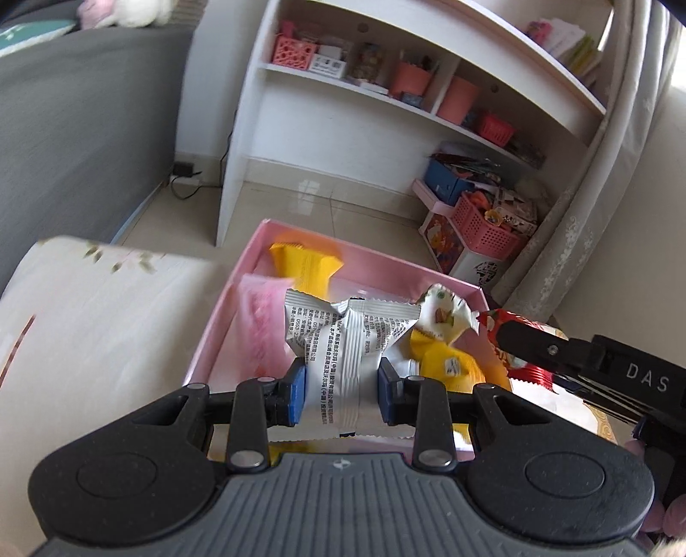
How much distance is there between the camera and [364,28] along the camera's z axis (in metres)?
0.712

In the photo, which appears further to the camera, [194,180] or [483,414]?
[194,180]

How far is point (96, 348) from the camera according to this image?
192 mm

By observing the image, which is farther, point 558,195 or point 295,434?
point 558,195

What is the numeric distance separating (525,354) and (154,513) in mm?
160

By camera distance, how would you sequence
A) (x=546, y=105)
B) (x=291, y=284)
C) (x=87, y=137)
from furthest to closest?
(x=546, y=105), (x=87, y=137), (x=291, y=284)

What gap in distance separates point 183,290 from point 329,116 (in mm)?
904

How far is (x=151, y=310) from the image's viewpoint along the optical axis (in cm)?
23.6

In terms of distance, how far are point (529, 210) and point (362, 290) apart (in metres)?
0.765

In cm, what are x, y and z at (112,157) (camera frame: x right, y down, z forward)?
(-45.7, -26.9, 48.0)

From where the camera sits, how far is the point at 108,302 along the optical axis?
22.3 centimetres

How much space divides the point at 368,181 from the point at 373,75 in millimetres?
425

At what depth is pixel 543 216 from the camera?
81.0 centimetres

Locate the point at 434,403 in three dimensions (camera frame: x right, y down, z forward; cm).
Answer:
(2.7, 3.2, 8.4)

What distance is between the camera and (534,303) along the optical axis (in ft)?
2.596

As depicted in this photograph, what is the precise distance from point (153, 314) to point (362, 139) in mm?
985

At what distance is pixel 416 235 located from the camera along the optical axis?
1.185 meters

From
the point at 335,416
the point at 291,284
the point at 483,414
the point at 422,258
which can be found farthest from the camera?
the point at 422,258

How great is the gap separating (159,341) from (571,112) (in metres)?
0.949

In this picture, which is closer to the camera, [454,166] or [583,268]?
[583,268]

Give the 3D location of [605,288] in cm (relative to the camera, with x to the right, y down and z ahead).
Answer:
(78.9, -0.9, 70.3)

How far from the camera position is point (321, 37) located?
0.648 metres

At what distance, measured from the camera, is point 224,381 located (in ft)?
0.632
